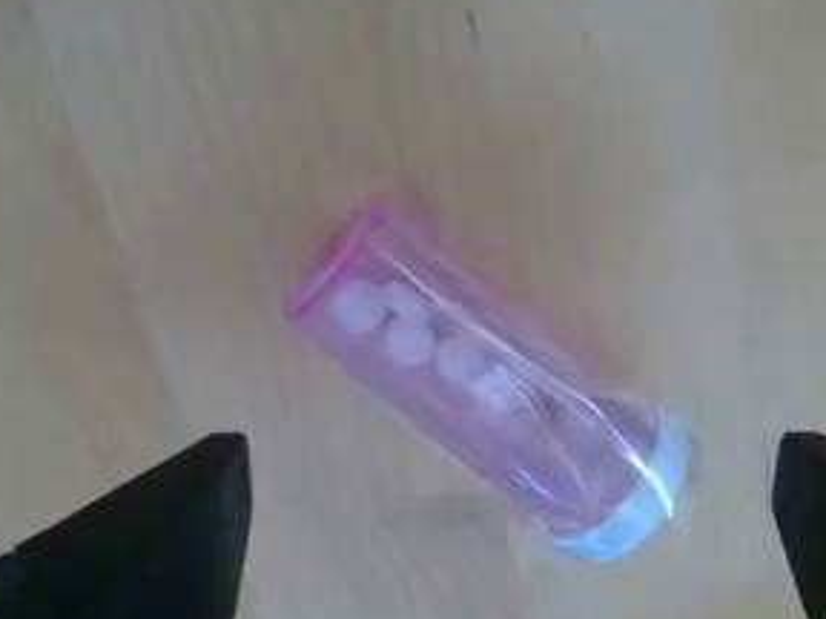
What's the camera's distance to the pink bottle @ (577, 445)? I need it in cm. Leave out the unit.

16.3

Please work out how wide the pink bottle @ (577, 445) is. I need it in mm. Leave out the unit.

25

